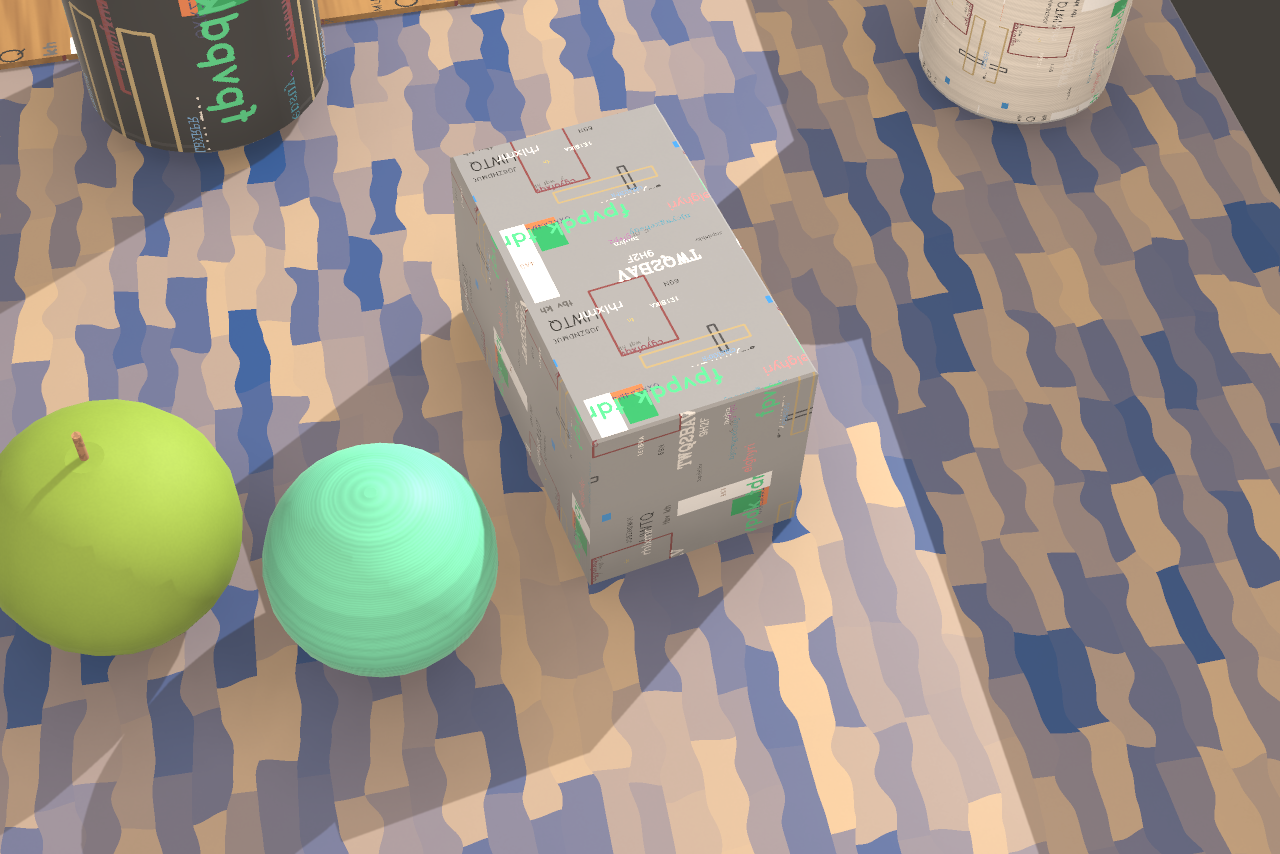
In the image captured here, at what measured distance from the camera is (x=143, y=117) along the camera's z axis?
623 millimetres

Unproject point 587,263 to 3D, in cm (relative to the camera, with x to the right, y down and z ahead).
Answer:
(-1.6, -4.8, 51.9)

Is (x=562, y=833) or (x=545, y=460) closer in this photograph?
(x=562, y=833)

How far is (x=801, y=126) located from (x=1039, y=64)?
9.0 cm

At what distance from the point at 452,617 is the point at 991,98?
30.7cm

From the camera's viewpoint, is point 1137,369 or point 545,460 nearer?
point 545,460

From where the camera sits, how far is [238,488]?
1.824 feet

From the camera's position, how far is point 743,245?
24.62 inches

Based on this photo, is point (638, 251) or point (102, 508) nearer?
point (102, 508)

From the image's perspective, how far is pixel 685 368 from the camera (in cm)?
49.6

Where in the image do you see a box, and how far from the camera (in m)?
(630, 341), 0.501 m

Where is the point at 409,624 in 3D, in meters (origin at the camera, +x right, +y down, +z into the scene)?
(-0.062, 0.053, 0.475)

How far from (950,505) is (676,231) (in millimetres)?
126

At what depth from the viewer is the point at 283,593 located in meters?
0.48

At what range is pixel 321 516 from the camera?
0.47 metres

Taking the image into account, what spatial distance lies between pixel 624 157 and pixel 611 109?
4.93 inches

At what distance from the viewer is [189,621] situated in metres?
0.50

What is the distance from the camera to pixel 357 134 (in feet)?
2.15
